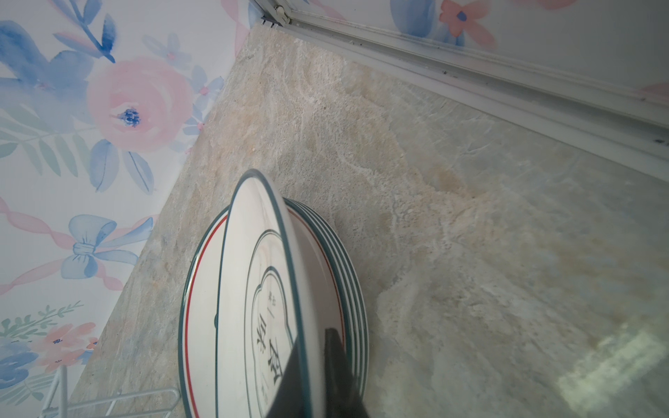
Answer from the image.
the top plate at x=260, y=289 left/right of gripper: left
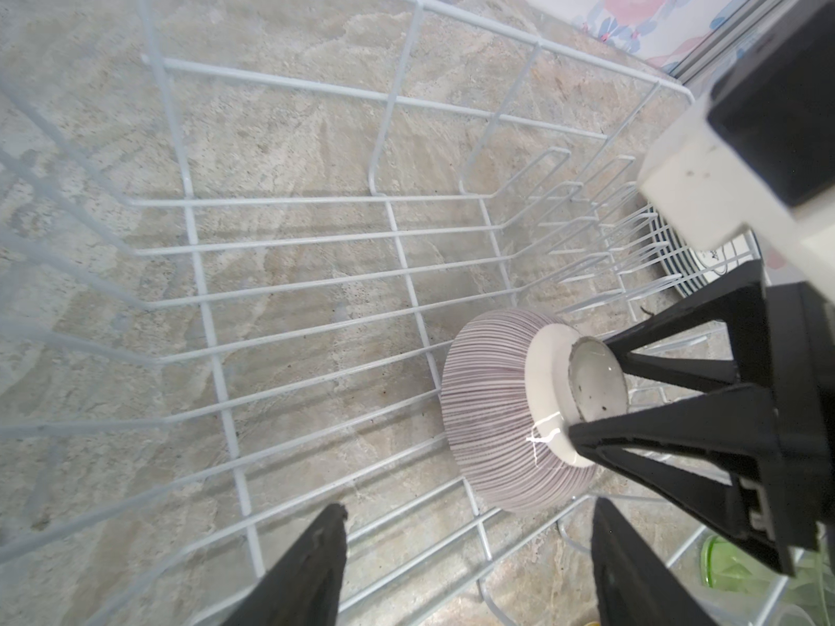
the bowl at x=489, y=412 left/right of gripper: right
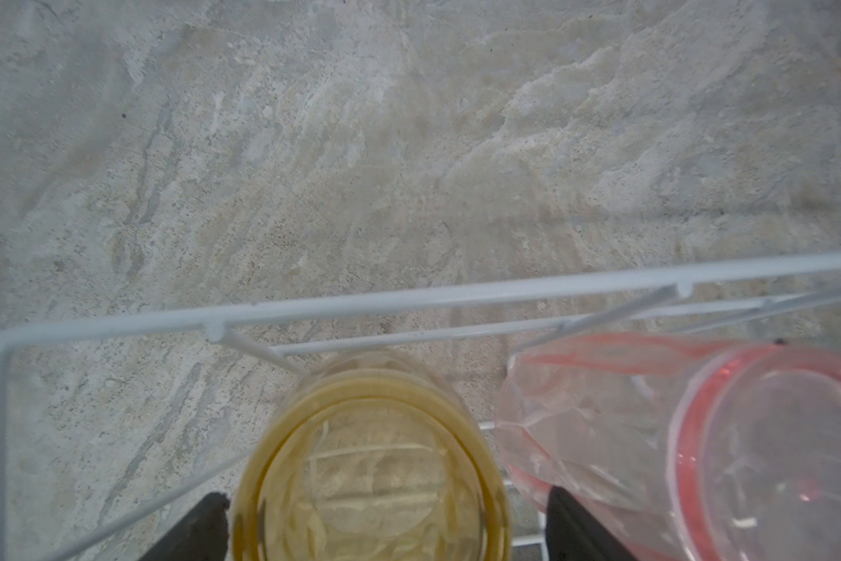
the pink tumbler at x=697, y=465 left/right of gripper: right
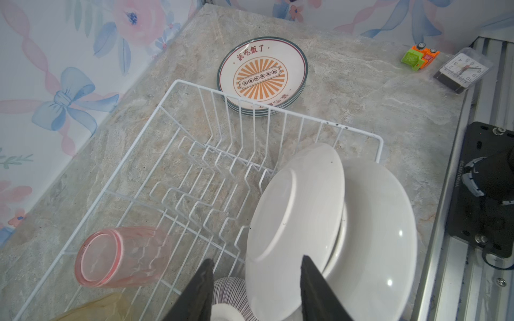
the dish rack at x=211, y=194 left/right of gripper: left
